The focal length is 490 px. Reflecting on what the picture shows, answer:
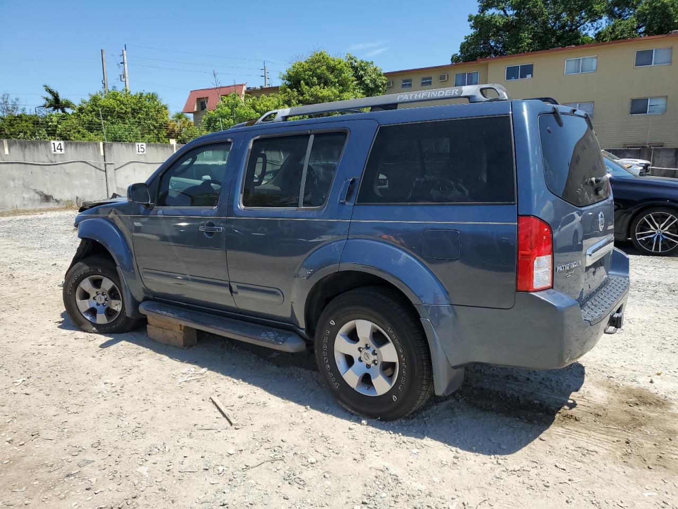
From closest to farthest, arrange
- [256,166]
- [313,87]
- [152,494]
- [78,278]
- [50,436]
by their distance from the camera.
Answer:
[152,494], [50,436], [256,166], [78,278], [313,87]

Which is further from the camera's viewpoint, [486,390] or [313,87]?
[313,87]

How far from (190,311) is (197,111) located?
53177 mm

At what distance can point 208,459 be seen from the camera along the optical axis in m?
2.86

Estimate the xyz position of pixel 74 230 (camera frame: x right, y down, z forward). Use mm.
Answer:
(-6924, -617, 12836)

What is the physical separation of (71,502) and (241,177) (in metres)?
2.37

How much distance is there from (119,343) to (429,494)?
340 cm

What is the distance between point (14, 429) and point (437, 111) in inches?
135

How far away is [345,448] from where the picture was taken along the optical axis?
2.96 metres

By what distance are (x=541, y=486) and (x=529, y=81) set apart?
3157 centimetres

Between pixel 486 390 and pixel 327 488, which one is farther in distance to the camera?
pixel 486 390

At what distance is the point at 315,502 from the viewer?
250cm

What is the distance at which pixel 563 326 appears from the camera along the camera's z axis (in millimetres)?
2582

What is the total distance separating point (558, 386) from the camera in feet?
12.0

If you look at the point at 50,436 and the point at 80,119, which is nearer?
the point at 50,436

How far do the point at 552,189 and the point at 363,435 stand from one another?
1.85 m

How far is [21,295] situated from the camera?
6.57 meters

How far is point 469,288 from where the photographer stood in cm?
272

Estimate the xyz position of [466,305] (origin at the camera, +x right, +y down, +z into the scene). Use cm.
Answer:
(72, 28, 275)

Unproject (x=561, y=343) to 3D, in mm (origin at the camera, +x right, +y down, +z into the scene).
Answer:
(1177, 469, 2592)

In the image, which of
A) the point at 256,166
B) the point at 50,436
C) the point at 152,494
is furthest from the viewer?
the point at 256,166

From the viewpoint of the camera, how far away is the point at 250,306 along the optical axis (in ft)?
12.4

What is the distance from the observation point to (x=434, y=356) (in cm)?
287
